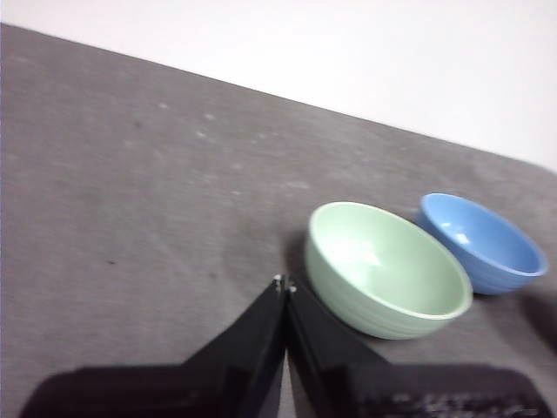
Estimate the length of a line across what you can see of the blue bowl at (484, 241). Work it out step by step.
Physical size ≈ 13.7 cm
Edges: (442, 193), (521, 287)
Size in pixels = sqrt((521 - 442)^2 + (287 - 193)^2) = 123 px
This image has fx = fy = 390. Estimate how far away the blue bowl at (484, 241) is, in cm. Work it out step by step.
Depth = focal length * physical size / size in pixels = 390 * 13.7 / 123 = 43.4 cm
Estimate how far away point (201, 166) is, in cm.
44.9
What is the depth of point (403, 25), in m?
0.771
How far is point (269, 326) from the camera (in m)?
0.096
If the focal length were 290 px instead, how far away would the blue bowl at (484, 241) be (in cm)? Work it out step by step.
Depth = focal length * physical size / size in pixels = 290 * 13.7 / 123 = 32.3 cm
